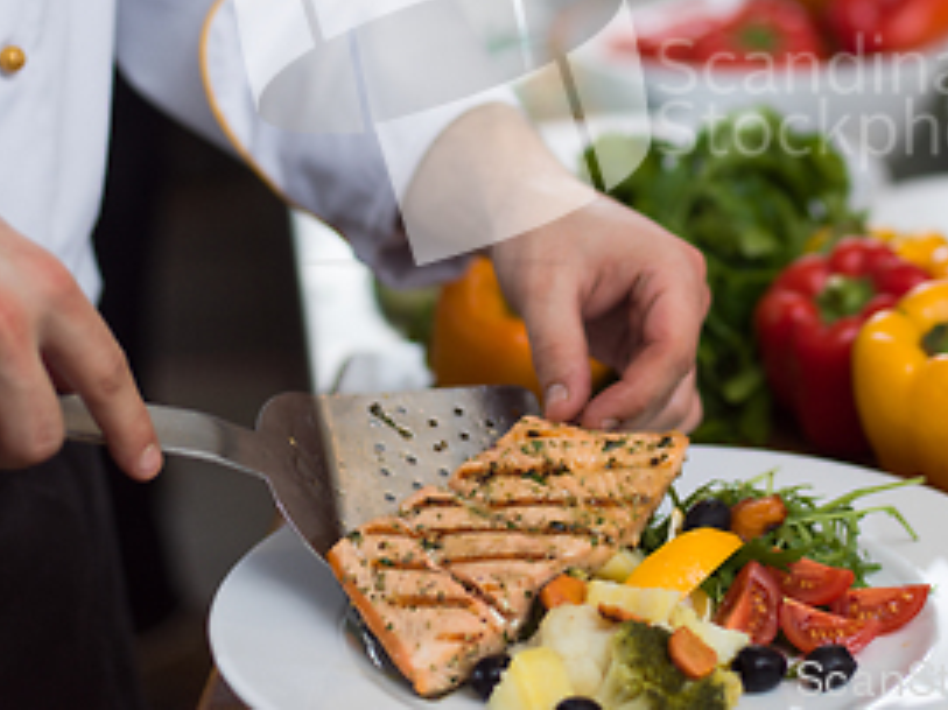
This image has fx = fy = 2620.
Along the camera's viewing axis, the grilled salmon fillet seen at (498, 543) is 1.1 m out.
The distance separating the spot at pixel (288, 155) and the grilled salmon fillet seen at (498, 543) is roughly 0.3 m.
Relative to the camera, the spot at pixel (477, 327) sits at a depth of 1.3 m.
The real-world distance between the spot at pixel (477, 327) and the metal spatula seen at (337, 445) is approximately 0.2 m.
